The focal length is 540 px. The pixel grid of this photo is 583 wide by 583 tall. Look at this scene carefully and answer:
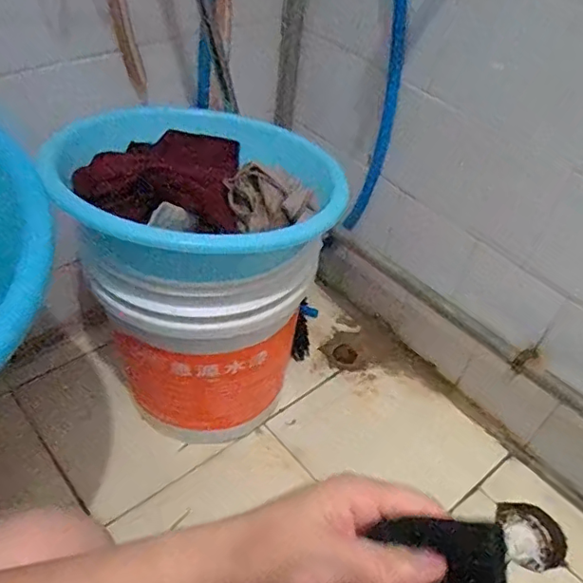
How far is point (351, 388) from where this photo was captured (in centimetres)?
95.8

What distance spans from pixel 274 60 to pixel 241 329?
495 mm

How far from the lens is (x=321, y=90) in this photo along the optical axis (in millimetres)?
940

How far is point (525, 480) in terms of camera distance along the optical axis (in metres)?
0.856

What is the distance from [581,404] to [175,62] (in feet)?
2.564

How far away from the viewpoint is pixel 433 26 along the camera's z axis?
29.13 inches

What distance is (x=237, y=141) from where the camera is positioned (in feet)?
2.587

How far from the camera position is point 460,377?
3.049ft

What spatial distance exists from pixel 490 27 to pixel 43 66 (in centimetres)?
57.2

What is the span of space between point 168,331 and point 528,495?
0.630 m

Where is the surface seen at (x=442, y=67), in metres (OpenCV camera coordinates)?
(0.204, -0.296, 0.766)

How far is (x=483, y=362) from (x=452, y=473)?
19.1 cm

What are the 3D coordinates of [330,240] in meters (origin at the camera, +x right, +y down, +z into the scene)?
(0.073, -0.089, 1.009)

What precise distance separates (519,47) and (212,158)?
1.368ft

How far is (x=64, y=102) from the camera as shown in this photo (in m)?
0.800

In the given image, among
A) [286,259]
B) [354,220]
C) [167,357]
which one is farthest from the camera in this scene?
[354,220]

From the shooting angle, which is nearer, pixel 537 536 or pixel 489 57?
pixel 489 57

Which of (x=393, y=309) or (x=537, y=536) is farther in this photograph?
(x=393, y=309)

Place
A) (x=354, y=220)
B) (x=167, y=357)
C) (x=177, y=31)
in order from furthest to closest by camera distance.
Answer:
1. (x=354, y=220)
2. (x=177, y=31)
3. (x=167, y=357)

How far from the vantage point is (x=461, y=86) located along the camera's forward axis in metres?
0.769

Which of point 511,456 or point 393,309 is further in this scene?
point 393,309

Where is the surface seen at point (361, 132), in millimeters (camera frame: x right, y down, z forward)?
(121, -270, 975)

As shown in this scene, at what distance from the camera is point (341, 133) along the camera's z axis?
0.979 meters
